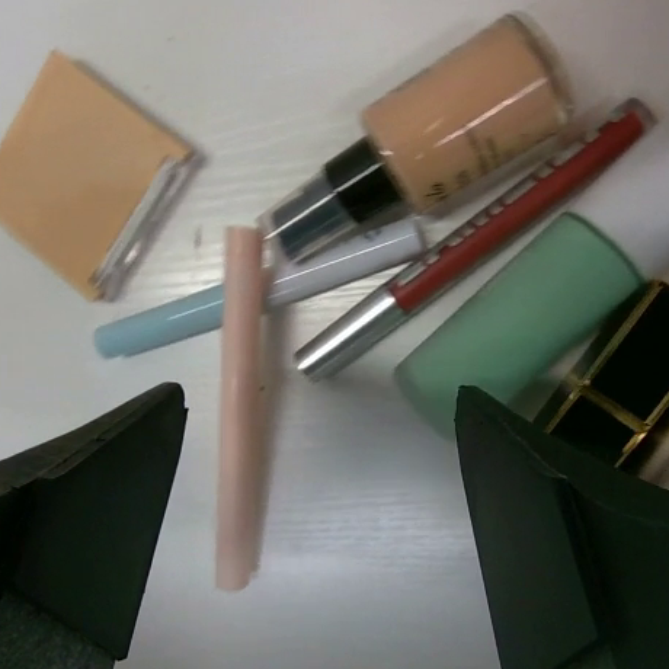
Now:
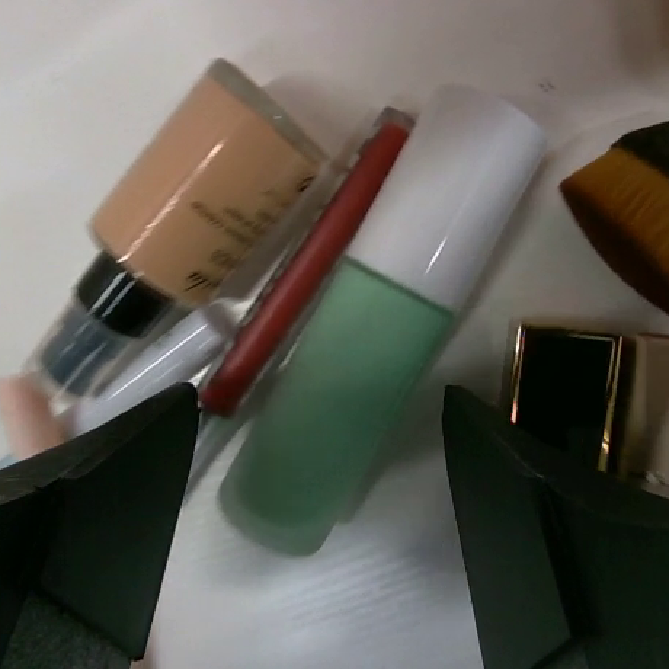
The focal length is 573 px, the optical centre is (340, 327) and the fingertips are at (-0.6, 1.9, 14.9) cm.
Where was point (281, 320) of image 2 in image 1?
[479, 248]
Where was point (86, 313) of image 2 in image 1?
[331, 189]
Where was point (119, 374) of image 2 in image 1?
[325, 251]
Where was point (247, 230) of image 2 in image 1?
[492, 161]
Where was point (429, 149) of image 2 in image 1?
[668, 144]
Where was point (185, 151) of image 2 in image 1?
[470, 80]
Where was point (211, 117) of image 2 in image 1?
[500, 61]
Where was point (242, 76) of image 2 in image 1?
[530, 36]
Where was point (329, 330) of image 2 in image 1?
[532, 268]
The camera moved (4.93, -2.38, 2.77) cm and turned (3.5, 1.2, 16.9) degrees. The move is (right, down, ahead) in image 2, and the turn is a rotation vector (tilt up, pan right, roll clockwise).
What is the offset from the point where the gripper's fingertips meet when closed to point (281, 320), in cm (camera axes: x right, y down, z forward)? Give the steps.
Match in image 1: (479, 248)
Lens distortion: small
Without the rotation = (479, 248) rotated by (-3.5, -1.2, -16.9) degrees = (442, 249)
Parallax in x = 442 - 281 = 161 px
Pixels from centre = 442 - 340 = 102 px
Depth = (focal length * move right - pixels from centre * move ahead) / parallax = (573 * 4.93 - 102 * 2.77) / 161 = (2824.89 - 282.54) / 161 = 2542.35 / 161 = 15.8 cm
Right of the camera = (x - centre x) * depth / focal length = (281 - 340) * 15.8 / 573 = -1.6 cm
Down from the camera = (y - centre y) * depth / focal length = (320 - 327) * 15.8 / 573 = -0.2 cm
Offset = (right, down, depth) - fingertips = (-1.6, -0.2, 15.8) - (-0.6, 1.9, 14.9) = (-1.0, -2.1, 0.9) cm
Between the fingers? no
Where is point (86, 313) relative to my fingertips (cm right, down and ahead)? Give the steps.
Match in image 1: (331, 189)
Lens distortion: small
Without the rotation = (331, 189) rotated by (-3.5, -1.2, -16.9) degrees = (285, 235)
Parallax in x = 285 - 86 = 199 px
Pixels from centre = 285 - 340 = -55 px
Depth = (focal length * move right - pixels from centre * move ahead) / parallax = (573 * 4.93 - (-55) * 2.77) / 199 = (2824.89 - (-152.35)) / 199 = 2977.24 / 199 = 15.0 cm
Right of the camera = (x - centre x) * depth / focal length = (86 - 340) * 15.0 / 573 = -6.6 cm
Down from the camera = (y - centre y) * depth / focal length = (313 - 327) * 15.0 / 573 = -0.4 cm
Offset = (right, down, depth) - fingertips = (-6.6, -0.4, 15.0) - (-0.6, 1.9, 14.9) = (-6.0, -2.3, 0.1) cm
Between the fingers? no
